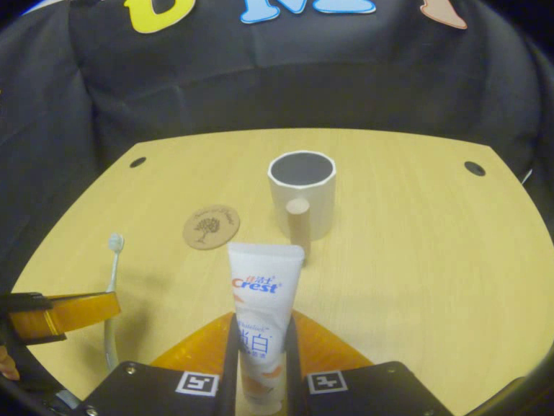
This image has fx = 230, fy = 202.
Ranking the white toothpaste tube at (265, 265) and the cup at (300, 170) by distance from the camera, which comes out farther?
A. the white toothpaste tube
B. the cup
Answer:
B
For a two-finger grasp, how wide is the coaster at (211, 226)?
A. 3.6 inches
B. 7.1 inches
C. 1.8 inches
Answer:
A
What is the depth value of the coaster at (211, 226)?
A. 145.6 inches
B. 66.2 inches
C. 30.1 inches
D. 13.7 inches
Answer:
D
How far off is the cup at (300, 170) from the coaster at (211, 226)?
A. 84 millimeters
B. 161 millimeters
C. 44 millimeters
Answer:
B
